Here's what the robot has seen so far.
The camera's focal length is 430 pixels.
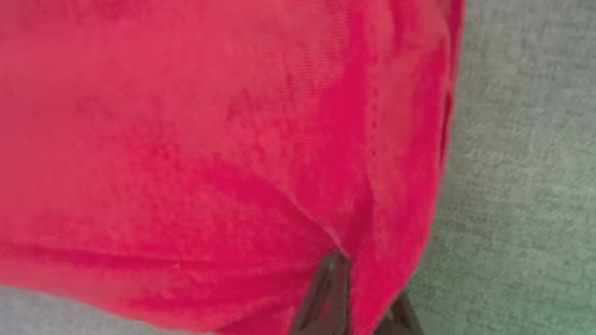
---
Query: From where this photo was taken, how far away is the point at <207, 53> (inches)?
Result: 4.1 inches.
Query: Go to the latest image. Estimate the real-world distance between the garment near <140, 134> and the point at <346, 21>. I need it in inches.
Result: That's roughly 2.3 inches.
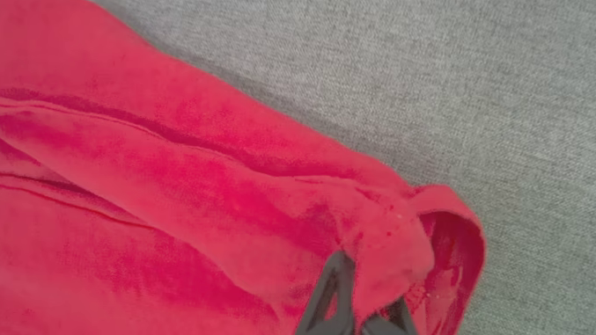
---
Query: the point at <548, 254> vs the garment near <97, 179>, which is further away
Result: the garment near <97, 179>
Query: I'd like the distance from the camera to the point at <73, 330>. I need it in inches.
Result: It's about 6.9 inches away.
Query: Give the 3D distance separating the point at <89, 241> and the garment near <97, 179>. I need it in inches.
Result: About 1.0 inches.
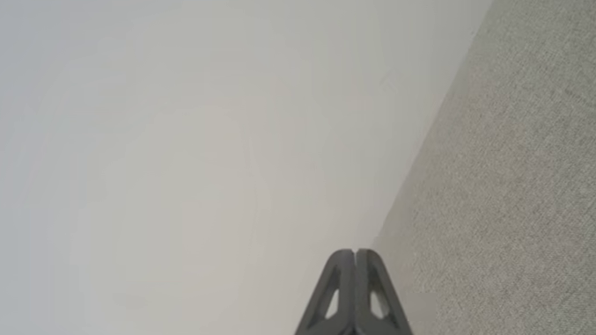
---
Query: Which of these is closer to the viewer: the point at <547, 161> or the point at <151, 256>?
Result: The nearer one is the point at <547, 161>.
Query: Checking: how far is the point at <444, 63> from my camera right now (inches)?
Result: About 22.9 inches.
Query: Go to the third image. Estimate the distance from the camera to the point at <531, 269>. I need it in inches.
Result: 7.9 inches, roughly.
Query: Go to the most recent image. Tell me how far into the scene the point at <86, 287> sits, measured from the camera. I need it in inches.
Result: Depth: 28.6 inches.
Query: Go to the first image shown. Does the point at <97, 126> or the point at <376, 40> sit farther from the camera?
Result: The point at <97, 126> is deeper.
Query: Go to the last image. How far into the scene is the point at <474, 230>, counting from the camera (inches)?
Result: 10.1 inches, roughly.
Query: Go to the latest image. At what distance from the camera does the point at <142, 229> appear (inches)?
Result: About 26.9 inches from the camera.
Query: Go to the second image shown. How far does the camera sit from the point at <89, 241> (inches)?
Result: Maybe 6.7 inches.
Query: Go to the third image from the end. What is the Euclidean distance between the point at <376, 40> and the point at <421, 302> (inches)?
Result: roughly 2.2 inches
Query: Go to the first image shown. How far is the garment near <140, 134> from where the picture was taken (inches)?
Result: It's roughly 4.4 inches from the lens.
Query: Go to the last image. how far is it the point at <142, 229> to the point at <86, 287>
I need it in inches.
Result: Best guess: 5.9 inches.
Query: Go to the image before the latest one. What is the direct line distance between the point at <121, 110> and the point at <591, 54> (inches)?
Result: Looks like 6.7 inches.
